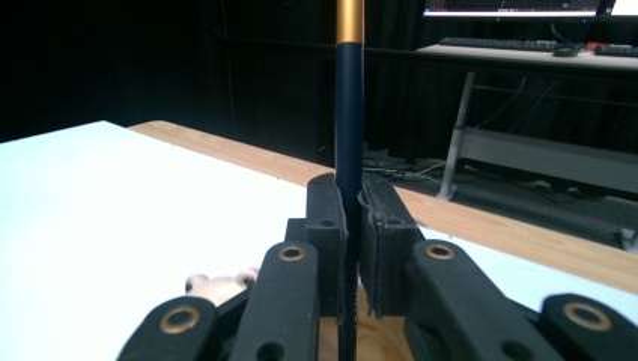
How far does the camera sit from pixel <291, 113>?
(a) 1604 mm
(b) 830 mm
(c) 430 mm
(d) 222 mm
(a) 1604 mm
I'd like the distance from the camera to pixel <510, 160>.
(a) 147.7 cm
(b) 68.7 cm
(a) 147.7 cm
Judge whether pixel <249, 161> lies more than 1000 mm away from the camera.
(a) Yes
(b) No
(b) No
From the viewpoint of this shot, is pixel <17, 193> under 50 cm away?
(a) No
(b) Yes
(b) Yes
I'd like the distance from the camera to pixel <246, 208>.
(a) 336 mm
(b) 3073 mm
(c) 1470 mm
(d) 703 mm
(a) 336 mm
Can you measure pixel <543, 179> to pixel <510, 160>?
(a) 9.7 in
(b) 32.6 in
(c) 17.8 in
(c) 17.8 in
